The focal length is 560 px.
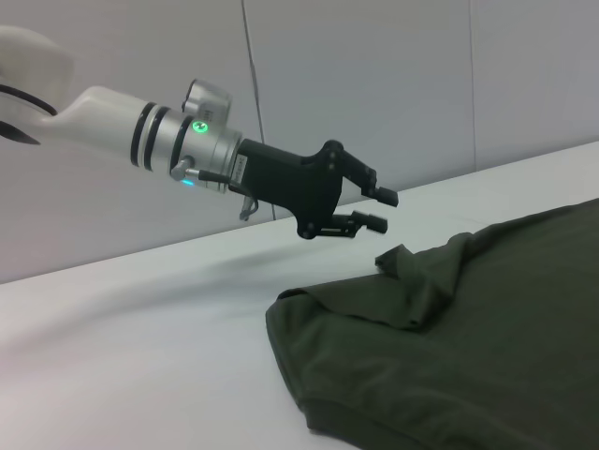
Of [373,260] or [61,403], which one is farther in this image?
[373,260]

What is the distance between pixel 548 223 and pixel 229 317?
1.240 ft

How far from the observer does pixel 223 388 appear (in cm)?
41.3

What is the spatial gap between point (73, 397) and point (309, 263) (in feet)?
0.957

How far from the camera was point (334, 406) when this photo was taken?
353 millimetres

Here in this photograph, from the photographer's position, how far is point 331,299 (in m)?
0.518

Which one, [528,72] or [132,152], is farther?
[528,72]

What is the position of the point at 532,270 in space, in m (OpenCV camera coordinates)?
(0.209, 0.041, 0.527)

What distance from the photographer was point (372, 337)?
0.437m

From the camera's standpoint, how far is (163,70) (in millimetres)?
745

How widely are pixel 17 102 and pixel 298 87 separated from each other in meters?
0.442

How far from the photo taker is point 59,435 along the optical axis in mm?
384

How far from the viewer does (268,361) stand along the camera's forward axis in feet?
1.453

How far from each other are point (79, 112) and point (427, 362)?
1.107 feet

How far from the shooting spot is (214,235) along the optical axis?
814mm

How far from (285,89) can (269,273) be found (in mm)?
313

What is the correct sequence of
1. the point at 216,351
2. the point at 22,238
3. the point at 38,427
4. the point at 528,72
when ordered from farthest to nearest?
the point at 528,72 > the point at 22,238 > the point at 216,351 > the point at 38,427

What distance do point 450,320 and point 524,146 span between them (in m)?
0.681

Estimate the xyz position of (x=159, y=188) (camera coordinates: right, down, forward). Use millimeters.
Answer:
(-198, -51, 774)

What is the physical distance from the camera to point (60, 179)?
0.718 meters

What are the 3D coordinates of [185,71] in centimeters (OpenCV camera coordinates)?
(-15.9, -20.5, 75.7)

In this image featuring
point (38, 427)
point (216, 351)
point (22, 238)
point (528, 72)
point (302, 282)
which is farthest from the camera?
point (528, 72)

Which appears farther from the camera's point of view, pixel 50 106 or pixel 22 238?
pixel 22 238
